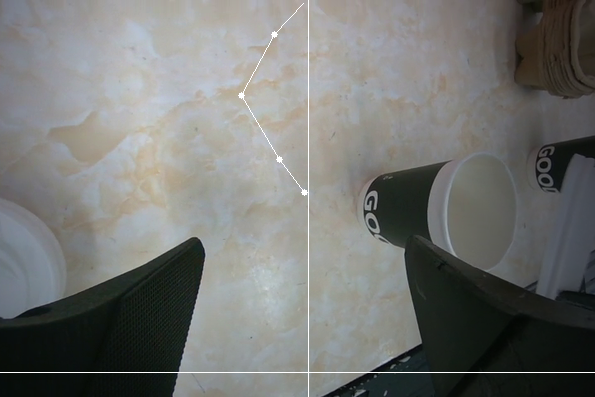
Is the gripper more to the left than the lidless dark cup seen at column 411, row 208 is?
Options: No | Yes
Yes
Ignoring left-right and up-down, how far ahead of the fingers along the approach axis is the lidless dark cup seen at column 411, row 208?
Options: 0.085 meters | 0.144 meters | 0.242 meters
0.085 meters
